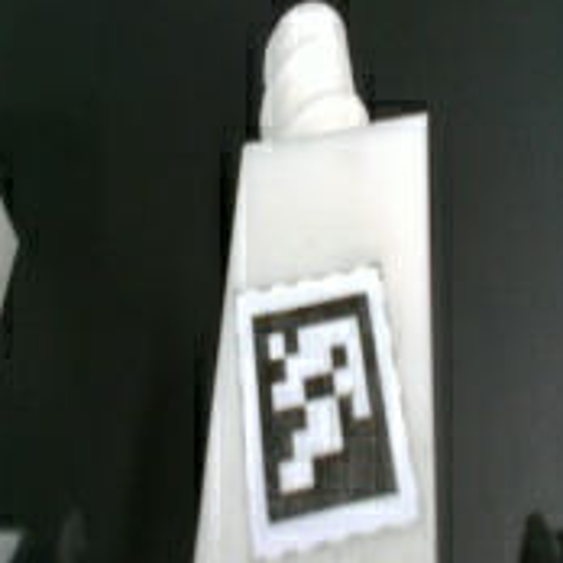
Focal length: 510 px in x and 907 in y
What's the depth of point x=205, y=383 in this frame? Roughly 11.9 cm.
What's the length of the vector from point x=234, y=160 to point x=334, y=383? roughly 6.8 cm
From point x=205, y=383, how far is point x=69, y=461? 3.1 cm or so.
